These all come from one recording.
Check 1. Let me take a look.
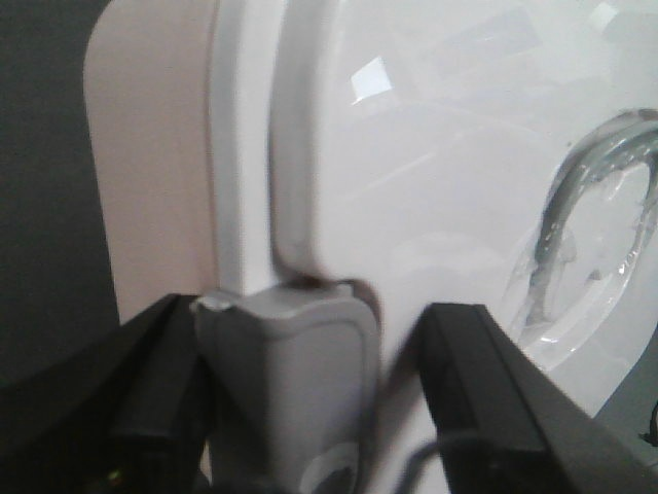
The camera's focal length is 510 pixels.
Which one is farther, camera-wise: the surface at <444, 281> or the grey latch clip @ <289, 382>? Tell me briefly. The surface at <444, 281>, I'd say.
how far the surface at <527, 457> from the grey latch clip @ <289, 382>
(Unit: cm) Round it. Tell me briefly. 4cm or so.
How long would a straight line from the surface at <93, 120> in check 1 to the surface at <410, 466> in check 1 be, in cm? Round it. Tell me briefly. Close to 12cm.
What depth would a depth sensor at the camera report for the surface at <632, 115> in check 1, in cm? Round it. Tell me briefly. About 16cm from the camera.
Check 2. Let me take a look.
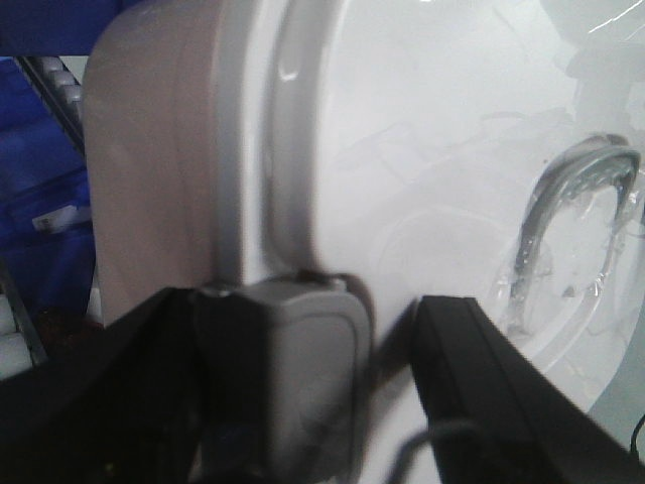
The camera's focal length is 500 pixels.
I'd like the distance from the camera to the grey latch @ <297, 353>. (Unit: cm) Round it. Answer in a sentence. It's roughly 9cm from the lens.
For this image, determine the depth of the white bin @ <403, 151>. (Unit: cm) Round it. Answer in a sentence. It's roughly 10cm from the lens.
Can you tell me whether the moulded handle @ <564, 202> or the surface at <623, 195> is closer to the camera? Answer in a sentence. It looks like the moulded handle @ <564, 202> is nearer.
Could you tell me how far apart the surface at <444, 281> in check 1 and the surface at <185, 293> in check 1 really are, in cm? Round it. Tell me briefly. Approximately 6cm.
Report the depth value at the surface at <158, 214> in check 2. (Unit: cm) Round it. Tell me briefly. Depth: 11cm.
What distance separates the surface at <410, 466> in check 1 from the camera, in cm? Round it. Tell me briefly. 14cm, roughly.
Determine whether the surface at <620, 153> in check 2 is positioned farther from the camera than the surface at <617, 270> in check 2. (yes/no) no
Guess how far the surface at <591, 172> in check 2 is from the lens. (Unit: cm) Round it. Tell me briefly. Around 16cm.
